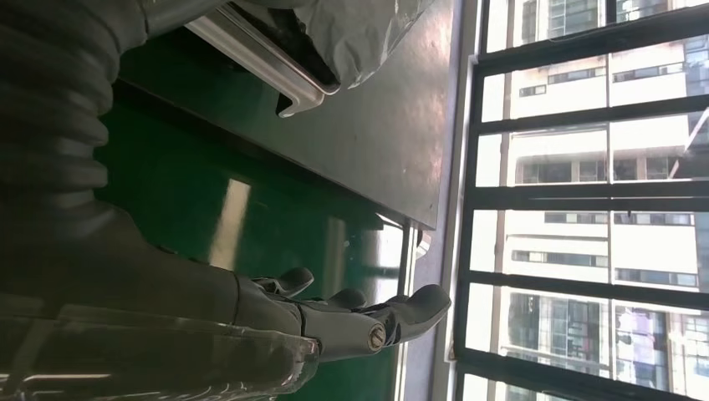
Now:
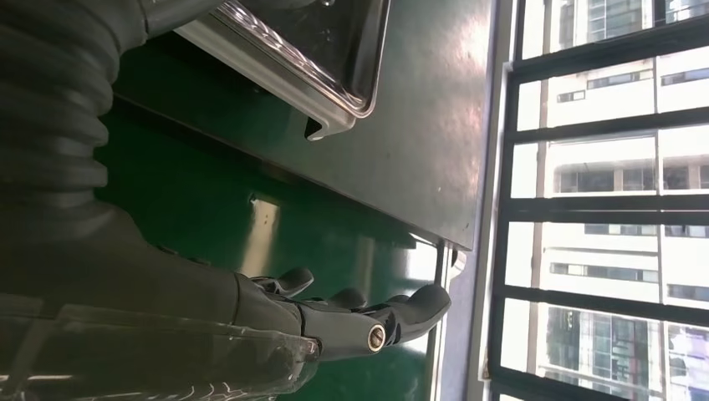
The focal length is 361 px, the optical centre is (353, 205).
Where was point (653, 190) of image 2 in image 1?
[605, 180]
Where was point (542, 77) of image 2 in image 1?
[505, 70]
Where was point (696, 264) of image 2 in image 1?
[639, 247]
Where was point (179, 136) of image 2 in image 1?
[155, 109]
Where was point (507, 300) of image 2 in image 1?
[472, 284]
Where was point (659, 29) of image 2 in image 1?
[612, 28]
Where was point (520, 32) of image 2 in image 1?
[485, 27]
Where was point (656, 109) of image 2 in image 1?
[608, 103]
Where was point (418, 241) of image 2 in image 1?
[385, 223]
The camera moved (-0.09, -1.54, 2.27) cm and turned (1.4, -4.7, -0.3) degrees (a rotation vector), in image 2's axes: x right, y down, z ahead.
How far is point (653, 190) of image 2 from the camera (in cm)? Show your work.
Match in image 1: (605, 180)
Lens distortion: small
Without the rotation = (605, 180) rotated by (-1.4, 4.7, 0.3) degrees = (652, 189)
Shift in x = 652 - 653 = -1 px, too small to triangulate
Depth by eye ≈ 223.7 cm
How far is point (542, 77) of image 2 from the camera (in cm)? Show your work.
Match in image 1: (505, 70)
Lens distortion: small
Without the rotation = (505, 70) rotated by (-1.4, 4.7, 0.3) degrees = (540, 76)
Shift in x = 540 - 542 = -2 px, too small to triangulate
Depth by eye ≈ 278.1 cm
